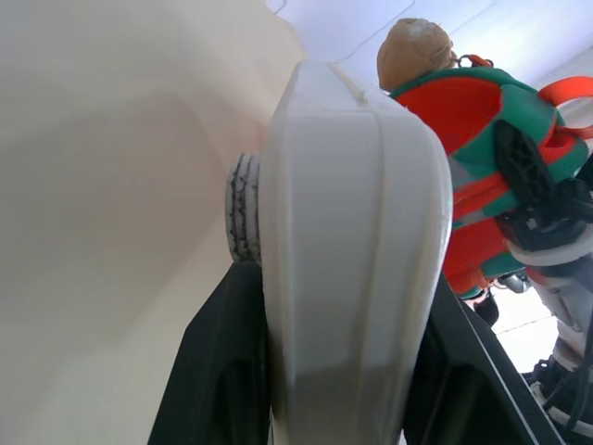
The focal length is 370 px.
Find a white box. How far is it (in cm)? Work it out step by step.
Position in the image: (352, 233)
Edges: (261, 253), (444, 253)
Size in the image = 444 − 261 = 183 px
Real size ≈ 2.8 cm
Distance = focal length × real size ÷ size in the image = 370 × 2.8 ÷ 183 = 5.7 cm
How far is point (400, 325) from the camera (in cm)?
5.6
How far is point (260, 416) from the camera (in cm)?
6.1
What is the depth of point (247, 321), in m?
0.06
